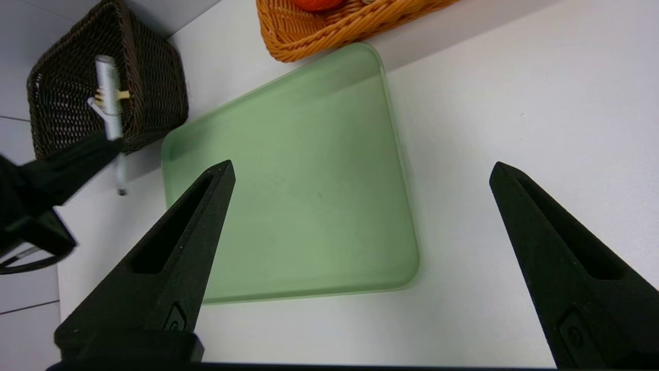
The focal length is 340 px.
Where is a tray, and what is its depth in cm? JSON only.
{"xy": [319, 240], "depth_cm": 39.3}
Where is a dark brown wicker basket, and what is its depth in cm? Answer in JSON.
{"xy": [108, 34], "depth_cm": 49.2}
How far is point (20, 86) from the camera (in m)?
0.636
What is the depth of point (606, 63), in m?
0.267
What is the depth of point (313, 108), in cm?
40.4
